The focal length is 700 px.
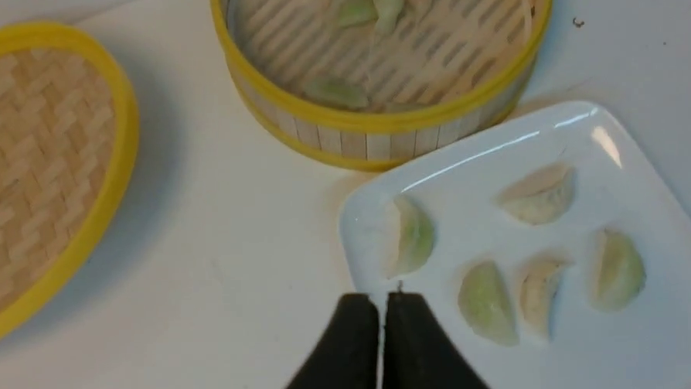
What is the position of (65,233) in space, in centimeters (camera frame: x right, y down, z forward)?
(-18.0, 2.5, 45.8)

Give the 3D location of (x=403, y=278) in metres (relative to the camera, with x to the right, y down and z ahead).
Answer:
(0.041, 0.059, 0.491)

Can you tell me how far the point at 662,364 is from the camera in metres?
0.46

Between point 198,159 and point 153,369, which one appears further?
point 198,159

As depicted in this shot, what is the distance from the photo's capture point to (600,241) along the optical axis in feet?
1.63

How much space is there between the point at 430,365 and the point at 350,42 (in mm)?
480

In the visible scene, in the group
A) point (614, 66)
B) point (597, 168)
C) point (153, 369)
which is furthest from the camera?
point (614, 66)

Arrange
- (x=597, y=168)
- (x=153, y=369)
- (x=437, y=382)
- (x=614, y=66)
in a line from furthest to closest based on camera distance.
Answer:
(x=614, y=66) → (x=597, y=168) → (x=153, y=369) → (x=437, y=382)

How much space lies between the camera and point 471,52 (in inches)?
21.16

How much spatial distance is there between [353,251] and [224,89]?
7.26 inches

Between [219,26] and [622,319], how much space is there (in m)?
0.35

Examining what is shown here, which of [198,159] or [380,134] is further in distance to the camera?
[198,159]

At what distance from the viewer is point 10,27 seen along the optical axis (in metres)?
0.55

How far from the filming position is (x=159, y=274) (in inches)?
20.05

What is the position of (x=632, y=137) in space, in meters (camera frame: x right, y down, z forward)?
(0.223, -0.044, 0.534)

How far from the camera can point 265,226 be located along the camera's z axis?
521 millimetres

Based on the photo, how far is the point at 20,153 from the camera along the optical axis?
0.53m

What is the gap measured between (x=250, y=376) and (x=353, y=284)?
92 mm

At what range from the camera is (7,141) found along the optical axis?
1.755 feet

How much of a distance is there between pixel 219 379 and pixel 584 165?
1.001 ft

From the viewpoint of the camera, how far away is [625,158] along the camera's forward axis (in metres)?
0.51

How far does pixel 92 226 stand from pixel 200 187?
11.3 cm

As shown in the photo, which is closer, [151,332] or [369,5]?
[151,332]
